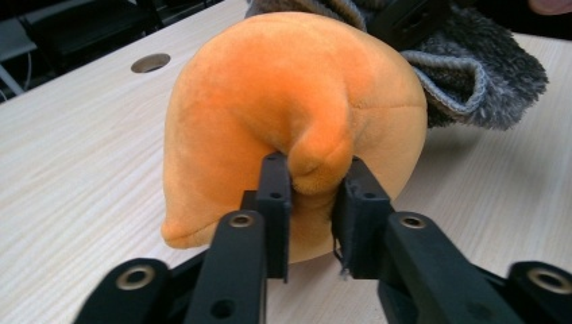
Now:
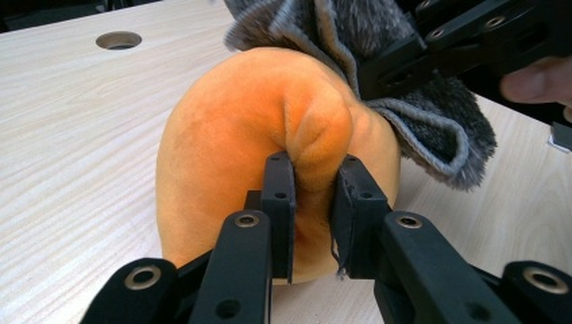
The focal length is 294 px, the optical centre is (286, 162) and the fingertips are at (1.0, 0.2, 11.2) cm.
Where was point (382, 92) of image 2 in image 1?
[400, 40]
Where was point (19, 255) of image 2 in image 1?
[82, 272]
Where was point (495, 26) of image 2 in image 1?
out of view
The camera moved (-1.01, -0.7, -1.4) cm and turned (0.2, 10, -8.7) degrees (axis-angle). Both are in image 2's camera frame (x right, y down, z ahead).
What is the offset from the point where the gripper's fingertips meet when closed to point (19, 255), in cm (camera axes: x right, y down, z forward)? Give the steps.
Same point in image 1: (82, 272)
Lens distortion: small
Corrected for the turn = (82, 272) rotated by (-0.2, -10, 8.7) degrees = (-24, 249)
Shift in x = -24 − 19 = -43 px
Pixels from centre = -24 − 286 = -310 px
Depth = (focal length × move right − pixels from centre × move ahead) ÷ shift = (294 × (-1.01) − (-310) × (-1.4)) ÷ (-43) = (-296.94 − 434) ÷ (-43) = -730.94 ÷ (-43) = 17.0 cm
Right of the camera ≈ -15.6 cm
Down from the camera ≈ 5.5 cm
From the fingertips = (right, down, depth) − fingertips = (-15.6, 5.5, 17.0) − (1.0, 0.2, 11.2) = (-16.6, 5.3, 5.8) cm
Between the fingers? no
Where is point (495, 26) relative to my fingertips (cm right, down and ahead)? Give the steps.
Same point in image 1: out of view, so can't triangulate
Depth by eye ≈ 10.1 cm
Right of the camera = (x − centre x) × depth ÷ focal length = (495 − 286) × 10.1 ÷ 294 = 7.2 cm
Down from the camera = (y − centre y) × depth ÷ focal length = (26 − 162) × 10.1 ÷ 294 = -4.7 cm
From the fingertips = (right, down, depth) − fingertips = (7.2, -4.7, 10.1) − (1.0, 0.2, 11.2) = (6.2, -4.9, -1.1) cm
Between the fingers? no
